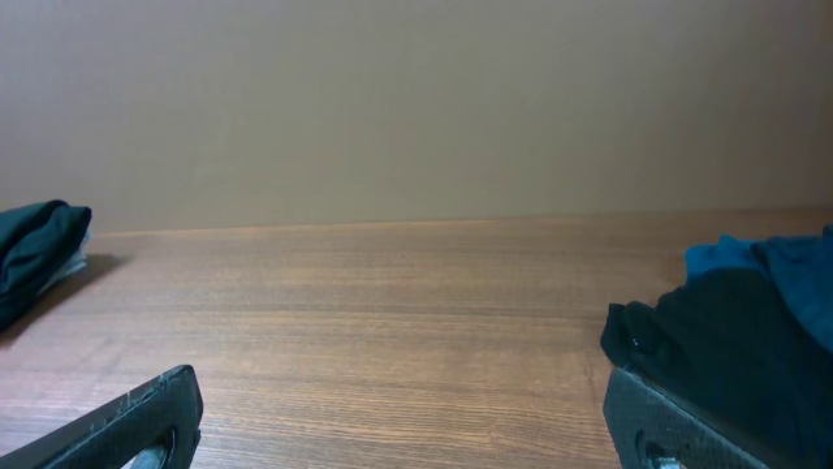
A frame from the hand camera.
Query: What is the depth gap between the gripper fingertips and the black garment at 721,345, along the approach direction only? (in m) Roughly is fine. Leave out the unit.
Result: 0.18
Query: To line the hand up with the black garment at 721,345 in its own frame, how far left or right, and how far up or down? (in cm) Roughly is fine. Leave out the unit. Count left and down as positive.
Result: [-23, 14]
